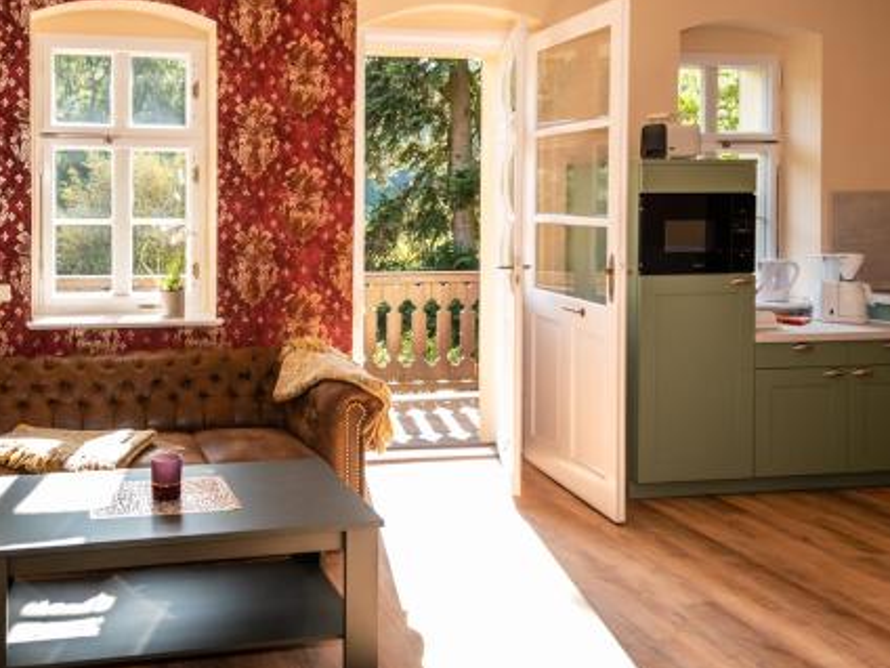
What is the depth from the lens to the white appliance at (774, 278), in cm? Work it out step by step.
Edge pixels: (777, 259), (777, 303)
Actual span across the view: about 24.7 cm
Span in the image = 303 - 259 = 44 px
Focal length: about 1220 px
Distance from the camera = focal length * actual span / span in the image = 1220 * 24.7 / 44 = 684.9 cm
